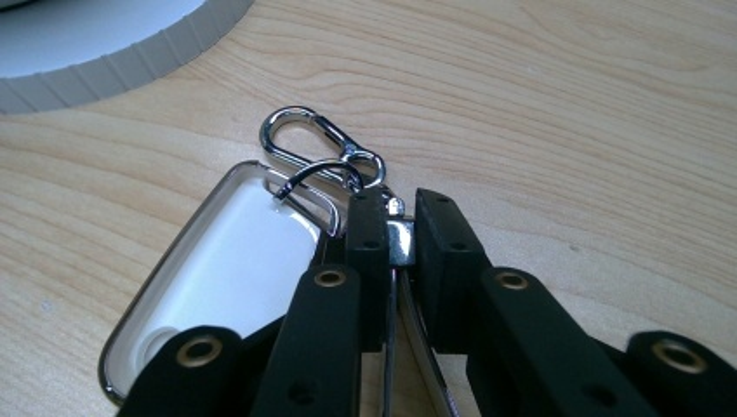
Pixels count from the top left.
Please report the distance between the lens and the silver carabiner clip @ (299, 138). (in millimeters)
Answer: 129 millimetres
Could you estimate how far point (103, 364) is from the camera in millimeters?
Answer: 97 millimetres
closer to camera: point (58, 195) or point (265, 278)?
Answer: point (265, 278)
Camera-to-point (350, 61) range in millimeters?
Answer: 146 millimetres
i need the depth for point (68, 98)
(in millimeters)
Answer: 129 millimetres
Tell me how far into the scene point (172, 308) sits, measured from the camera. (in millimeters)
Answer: 103 millimetres
